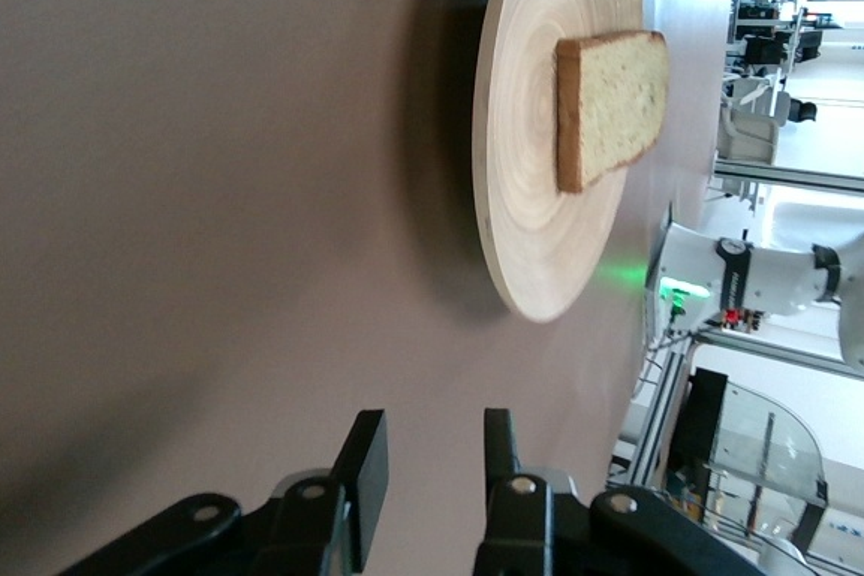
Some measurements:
Question: From where this photo was taken, how far away is the bread at (613, 75)? Reply in plain English.
Answer: The depth at the bread at (613, 75) is 44.0cm.

Question: How far must the end effector travel sideways and vertically to aim directly at the bread at (613, 75)? Reply in plain English.
Answer: To center the bread at (613, 75) on the tool axis, the gripper moves 11.6cm right and 15.0cm up.

